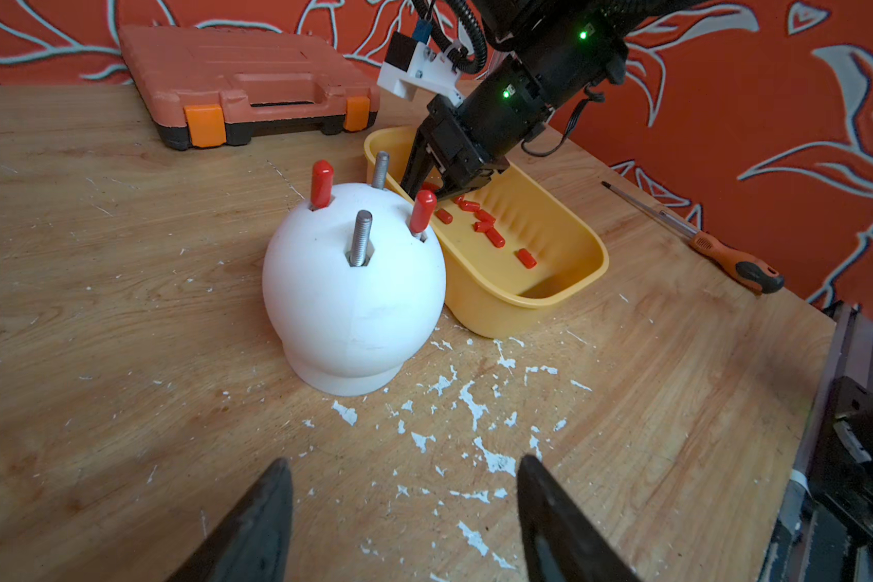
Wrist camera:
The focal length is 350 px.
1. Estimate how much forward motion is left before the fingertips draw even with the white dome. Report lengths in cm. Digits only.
9.1
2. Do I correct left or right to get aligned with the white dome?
left
